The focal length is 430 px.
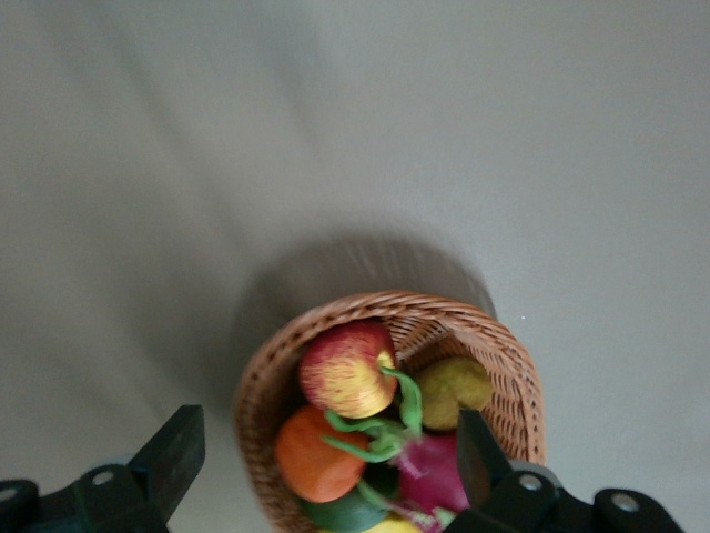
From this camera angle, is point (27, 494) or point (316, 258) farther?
point (316, 258)

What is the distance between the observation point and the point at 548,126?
32.0 centimetres

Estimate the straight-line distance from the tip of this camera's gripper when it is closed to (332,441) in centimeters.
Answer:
16.5

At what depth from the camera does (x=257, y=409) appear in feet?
1.076

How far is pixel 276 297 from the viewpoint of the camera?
0.360 m

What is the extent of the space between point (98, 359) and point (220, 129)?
0.229 meters

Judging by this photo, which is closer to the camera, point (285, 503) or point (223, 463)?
point (285, 503)

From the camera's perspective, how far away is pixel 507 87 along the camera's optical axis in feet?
1.012

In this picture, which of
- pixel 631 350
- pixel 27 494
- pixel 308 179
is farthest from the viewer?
pixel 631 350

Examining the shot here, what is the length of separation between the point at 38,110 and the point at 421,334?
12.95 inches

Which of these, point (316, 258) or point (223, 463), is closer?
point (316, 258)

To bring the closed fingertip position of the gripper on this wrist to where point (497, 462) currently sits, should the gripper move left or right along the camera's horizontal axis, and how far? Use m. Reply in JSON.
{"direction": "right", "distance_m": 0.048}

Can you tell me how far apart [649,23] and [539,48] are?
0.077 m

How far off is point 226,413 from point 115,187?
0.719 ft

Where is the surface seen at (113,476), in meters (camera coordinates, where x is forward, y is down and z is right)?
(0.104, 0.050, -0.060)

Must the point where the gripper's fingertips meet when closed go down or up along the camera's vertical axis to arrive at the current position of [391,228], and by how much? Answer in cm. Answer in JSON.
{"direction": "up", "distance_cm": 9.6}

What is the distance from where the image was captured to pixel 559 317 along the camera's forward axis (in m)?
0.380

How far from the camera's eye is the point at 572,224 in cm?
35.0

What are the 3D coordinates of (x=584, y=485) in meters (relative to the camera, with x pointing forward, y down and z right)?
(0.457, 0.230, 0.242)

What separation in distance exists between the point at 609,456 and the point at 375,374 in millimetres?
313

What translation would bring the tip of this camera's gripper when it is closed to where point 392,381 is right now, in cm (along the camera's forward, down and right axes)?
(15.1, 1.8, 3.5)

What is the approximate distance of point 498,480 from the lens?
112 millimetres

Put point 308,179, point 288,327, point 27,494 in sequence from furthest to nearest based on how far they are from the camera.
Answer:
point 308,179, point 288,327, point 27,494

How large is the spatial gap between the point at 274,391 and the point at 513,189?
9.63 inches

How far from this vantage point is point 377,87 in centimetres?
30.4

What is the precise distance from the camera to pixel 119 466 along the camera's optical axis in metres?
0.109

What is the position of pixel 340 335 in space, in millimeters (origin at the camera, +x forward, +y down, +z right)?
(304, 46, -13)
